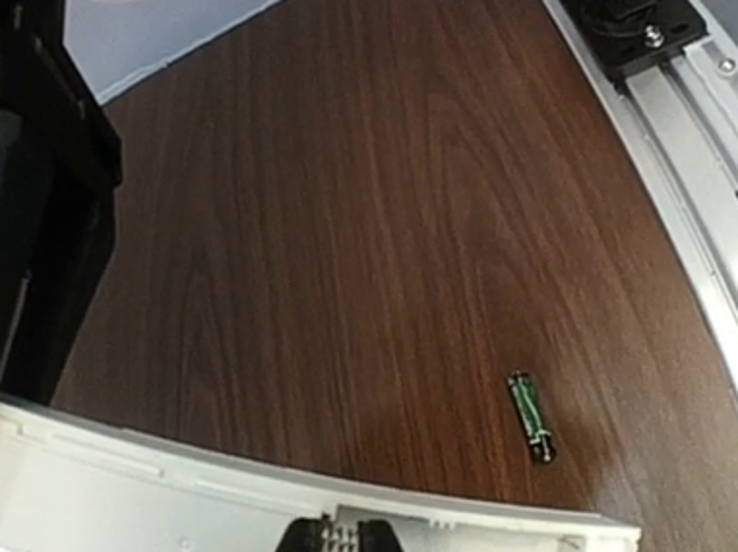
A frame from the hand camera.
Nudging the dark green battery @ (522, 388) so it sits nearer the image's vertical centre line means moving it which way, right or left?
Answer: left
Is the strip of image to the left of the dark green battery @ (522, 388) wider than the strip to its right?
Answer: yes
